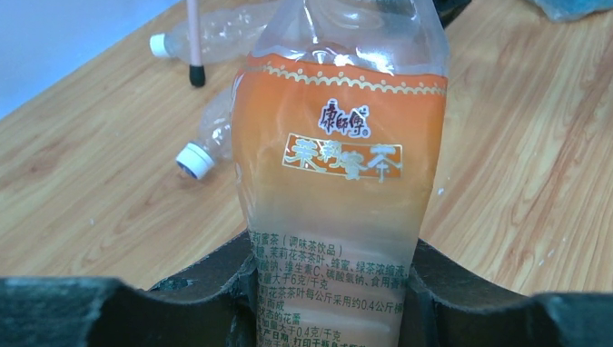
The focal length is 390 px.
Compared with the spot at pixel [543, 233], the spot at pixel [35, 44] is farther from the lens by 297mm.
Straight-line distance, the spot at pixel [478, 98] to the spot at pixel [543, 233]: 158mm.
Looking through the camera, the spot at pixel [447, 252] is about 294mm away.
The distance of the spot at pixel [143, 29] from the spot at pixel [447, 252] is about 588mm.
